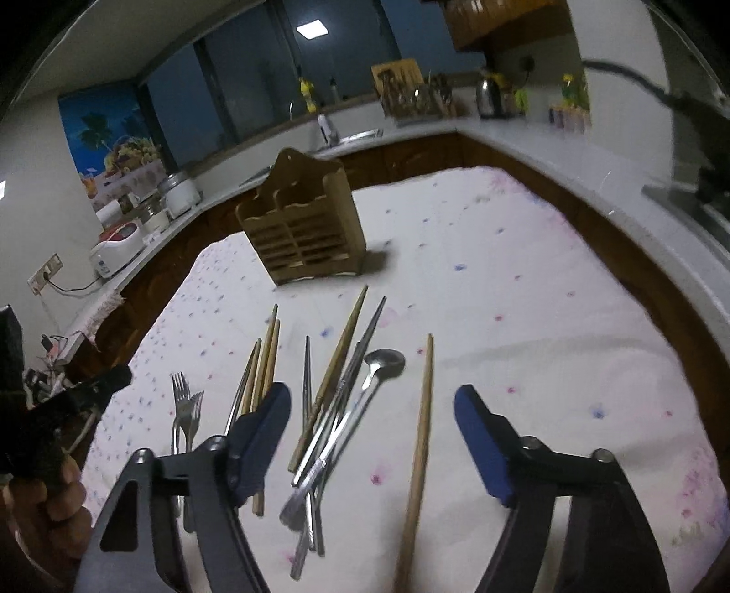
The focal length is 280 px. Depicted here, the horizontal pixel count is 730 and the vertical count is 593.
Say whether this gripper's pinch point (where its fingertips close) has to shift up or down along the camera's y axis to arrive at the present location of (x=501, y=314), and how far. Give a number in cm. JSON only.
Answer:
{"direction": "up", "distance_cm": 3.4}

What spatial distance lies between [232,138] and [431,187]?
1.958 meters

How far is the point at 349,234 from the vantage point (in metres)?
0.353

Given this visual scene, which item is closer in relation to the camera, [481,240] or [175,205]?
[481,240]

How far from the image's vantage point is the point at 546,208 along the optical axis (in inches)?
14.68

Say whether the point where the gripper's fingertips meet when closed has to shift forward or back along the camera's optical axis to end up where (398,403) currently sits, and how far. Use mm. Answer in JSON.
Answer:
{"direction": "forward", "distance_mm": 89}

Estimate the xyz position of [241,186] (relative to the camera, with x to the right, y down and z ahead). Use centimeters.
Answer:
(-71.1, -69.4, 131.8)

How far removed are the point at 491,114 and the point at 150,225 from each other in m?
1.937

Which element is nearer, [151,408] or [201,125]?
[151,408]

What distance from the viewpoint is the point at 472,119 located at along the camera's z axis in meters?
1.115

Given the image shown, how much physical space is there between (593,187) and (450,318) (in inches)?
13.15

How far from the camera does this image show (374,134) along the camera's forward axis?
4.298 ft

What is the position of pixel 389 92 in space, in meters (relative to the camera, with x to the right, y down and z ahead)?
(0.108, -1.241, 1.224)

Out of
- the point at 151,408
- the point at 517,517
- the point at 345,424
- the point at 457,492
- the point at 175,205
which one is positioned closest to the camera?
the point at 517,517

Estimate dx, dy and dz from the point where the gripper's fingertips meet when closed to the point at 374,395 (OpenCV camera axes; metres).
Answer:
(0.003, 0.034, 0.102)

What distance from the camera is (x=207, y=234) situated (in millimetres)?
1395

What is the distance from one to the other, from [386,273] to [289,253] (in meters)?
0.139

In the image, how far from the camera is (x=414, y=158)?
1.173m

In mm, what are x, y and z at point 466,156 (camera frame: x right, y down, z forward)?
(431, -694, 1062)

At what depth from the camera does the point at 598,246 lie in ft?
1.066

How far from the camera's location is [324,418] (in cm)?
22.6

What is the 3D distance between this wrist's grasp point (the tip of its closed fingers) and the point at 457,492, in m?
0.102

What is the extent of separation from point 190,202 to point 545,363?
2.032m

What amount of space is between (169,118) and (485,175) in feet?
8.280

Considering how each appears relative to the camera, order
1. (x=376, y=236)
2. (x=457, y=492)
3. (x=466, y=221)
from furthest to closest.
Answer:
(x=376, y=236) > (x=466, y=221) > (x=457, y=492)

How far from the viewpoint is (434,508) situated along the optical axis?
0.484ft
